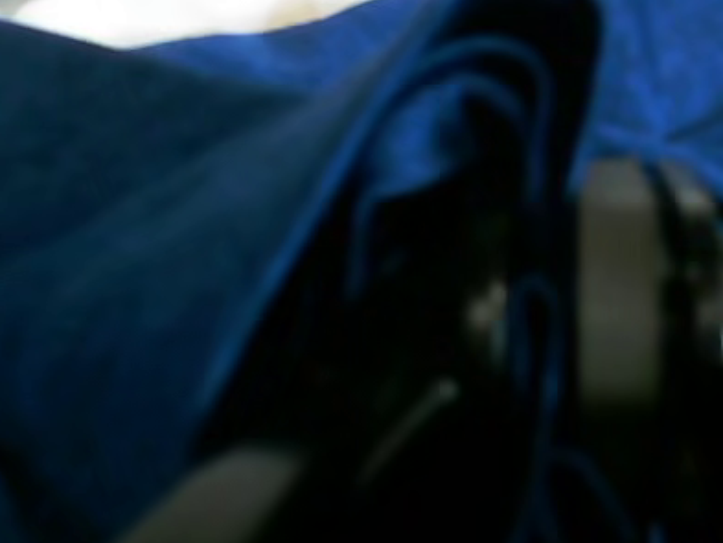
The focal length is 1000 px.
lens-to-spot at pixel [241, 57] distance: 6 in.
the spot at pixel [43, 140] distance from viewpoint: 6 in.
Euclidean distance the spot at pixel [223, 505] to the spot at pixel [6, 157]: 3 in.
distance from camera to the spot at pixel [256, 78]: 6 in.
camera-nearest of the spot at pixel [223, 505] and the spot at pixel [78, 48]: The spot at pixel [223, 505].
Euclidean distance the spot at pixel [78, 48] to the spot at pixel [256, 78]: 1 in.
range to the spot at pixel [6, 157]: 6 in.
